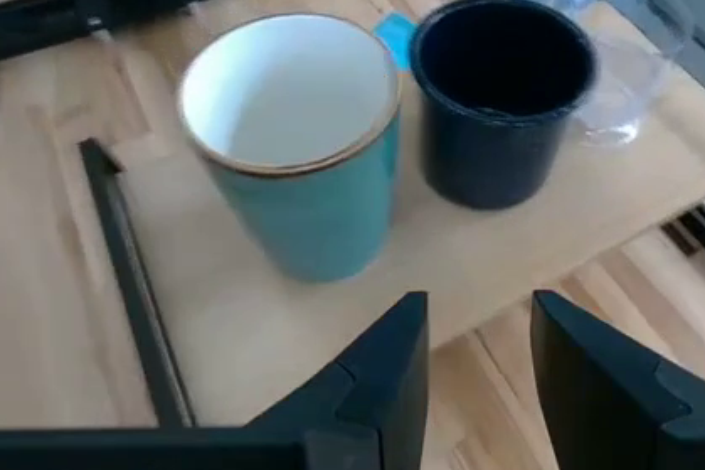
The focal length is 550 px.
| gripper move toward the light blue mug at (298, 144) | left by 6.7 cm, up by 0.7 cm and forward by 12.4 cm |
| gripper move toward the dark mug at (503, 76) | right by 3.2 cm, up by 1.9 cm and forward by 26.1 cm |
